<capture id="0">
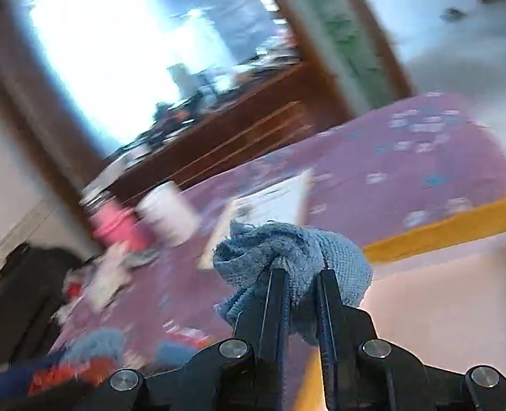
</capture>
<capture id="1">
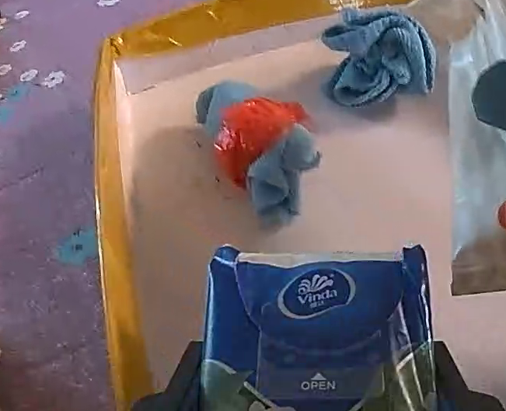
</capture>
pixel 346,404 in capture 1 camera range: 0.090 metres.
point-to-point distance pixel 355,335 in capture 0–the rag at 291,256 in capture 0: 0.042 metres.
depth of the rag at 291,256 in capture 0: 0.121 metres.
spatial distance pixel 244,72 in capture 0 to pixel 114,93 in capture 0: 0.894 metres.
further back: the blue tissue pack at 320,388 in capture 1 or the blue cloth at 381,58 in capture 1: The blue cloth.
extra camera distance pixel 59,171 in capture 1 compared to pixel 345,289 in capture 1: 0.143 metres.
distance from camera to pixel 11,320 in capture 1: 0.187 metres.
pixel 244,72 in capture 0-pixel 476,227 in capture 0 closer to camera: Pixel 476,227 in capture 0.
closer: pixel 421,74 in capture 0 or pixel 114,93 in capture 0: Pixel 114,93 in capture 0.
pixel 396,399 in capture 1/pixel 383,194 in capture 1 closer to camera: Pixel 396,399 in capture 1.
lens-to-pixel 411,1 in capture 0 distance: 3.387 metres.
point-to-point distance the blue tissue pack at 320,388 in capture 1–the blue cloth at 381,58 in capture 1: 0.177 metres.
